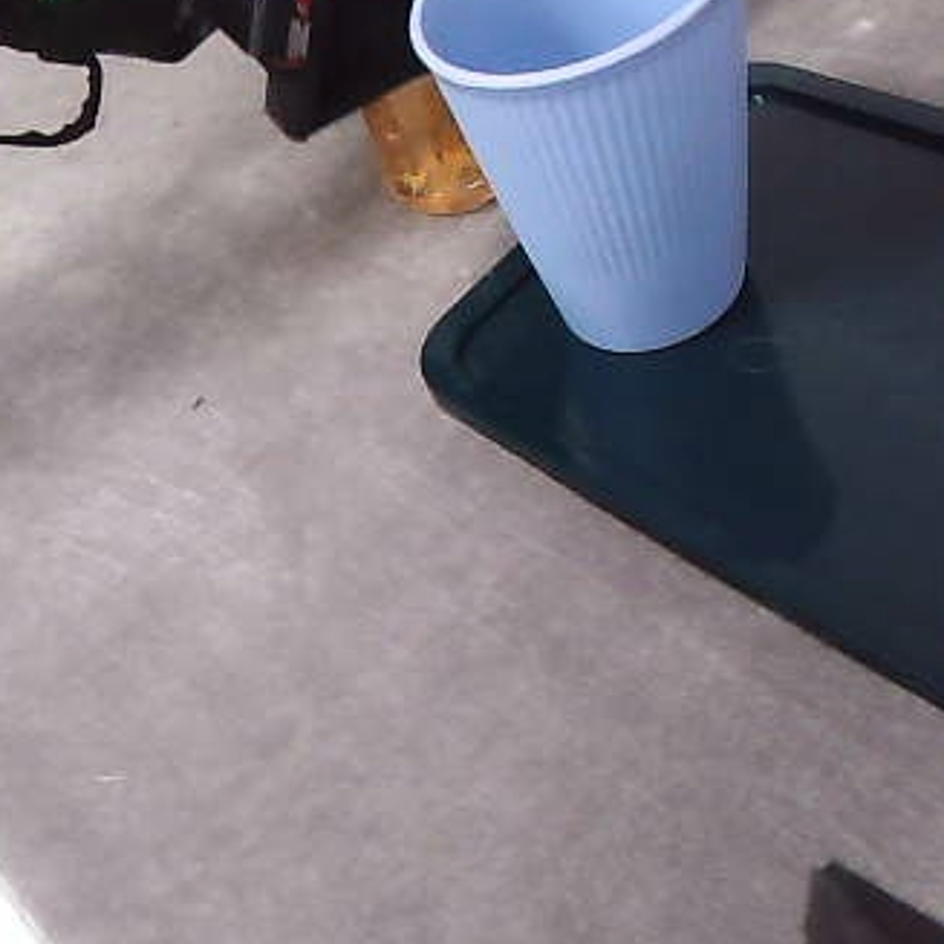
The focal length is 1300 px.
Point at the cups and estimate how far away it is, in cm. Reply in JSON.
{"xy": [601, 128], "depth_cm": 31.2}
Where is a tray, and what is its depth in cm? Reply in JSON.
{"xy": [855, 518], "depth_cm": 33.0}
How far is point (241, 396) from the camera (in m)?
0.45
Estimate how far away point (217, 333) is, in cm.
47.8
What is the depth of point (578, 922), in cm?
30.3
